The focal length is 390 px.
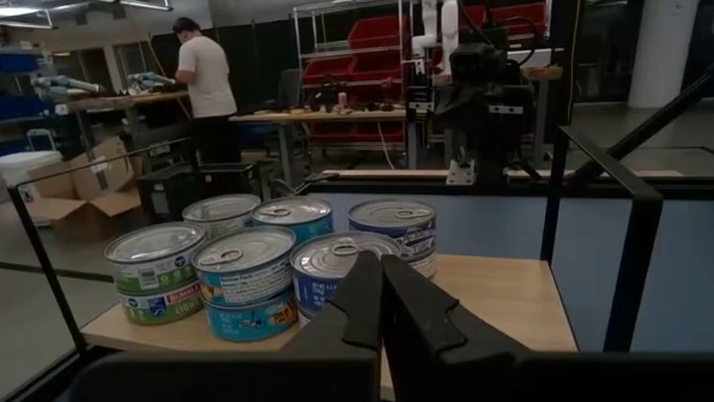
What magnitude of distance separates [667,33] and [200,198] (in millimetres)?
4979

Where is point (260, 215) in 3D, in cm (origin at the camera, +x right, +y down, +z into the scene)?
(-10.1, 1.5, 40.3)

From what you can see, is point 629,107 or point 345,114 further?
point 629,107

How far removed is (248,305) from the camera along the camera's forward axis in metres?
0.291

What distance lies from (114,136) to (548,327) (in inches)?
151.11

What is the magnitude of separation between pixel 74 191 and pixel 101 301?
162.7cm

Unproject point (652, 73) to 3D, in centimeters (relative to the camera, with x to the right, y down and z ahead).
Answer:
(325.5, -140.0, 431.2)

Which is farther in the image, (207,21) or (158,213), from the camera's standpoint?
(207,21)

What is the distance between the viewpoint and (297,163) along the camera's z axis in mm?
3916

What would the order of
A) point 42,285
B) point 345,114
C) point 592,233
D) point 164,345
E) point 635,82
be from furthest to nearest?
point 635,82 → point 345,114 → point 42,285 → point 592,233 → point 164,345

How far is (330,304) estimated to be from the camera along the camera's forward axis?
0.074 meters

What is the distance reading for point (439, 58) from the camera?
294.3 cm

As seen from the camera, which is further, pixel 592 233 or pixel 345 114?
pixel 345 114

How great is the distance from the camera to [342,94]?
3276 mm

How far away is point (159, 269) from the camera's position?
318 millimetres

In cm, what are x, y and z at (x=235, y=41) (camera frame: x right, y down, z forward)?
(-138.5, -181.2, 439.1)

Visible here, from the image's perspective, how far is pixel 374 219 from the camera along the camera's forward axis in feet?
1.233

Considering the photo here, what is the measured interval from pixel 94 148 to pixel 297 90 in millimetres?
1871

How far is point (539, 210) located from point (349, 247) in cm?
44.3

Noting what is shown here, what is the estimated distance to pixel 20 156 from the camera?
3103 mm

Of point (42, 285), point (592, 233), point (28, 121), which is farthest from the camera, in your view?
point (28, 121)

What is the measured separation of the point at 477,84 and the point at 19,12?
5.729 metres

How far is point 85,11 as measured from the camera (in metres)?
4.393
